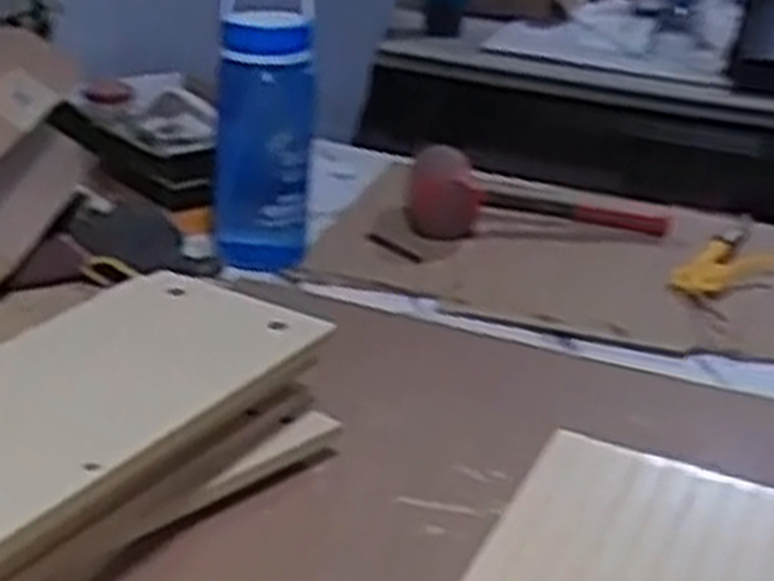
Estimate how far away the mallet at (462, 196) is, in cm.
149.4
